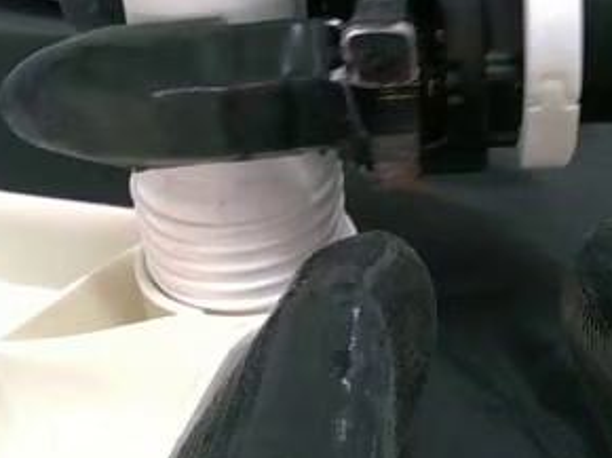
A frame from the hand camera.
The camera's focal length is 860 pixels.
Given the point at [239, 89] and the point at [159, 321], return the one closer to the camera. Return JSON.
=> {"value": "point at [239, 89]"}
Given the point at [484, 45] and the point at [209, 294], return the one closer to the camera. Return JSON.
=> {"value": "point at [484, 45]"}
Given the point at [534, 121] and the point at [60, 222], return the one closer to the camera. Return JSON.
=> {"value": "point at [534, 121]"}
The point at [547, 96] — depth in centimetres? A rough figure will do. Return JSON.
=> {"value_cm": 15}
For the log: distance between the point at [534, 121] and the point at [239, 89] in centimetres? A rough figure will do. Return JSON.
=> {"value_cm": 5}
